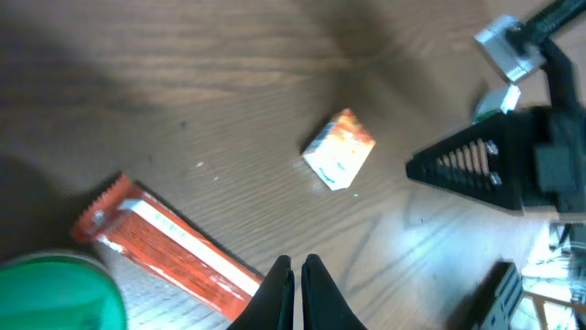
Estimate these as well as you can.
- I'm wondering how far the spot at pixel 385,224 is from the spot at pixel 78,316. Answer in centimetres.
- ~32.2 centimetres
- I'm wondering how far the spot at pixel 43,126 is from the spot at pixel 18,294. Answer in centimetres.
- ~12.2 centimetres
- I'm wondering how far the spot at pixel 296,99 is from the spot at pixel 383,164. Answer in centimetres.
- ~14.9 centimetres
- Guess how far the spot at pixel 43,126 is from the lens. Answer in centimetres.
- ~19.1 centimetres
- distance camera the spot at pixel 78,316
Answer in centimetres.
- ~12.2 centimetres
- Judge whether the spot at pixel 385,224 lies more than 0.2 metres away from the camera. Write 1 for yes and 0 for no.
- 1
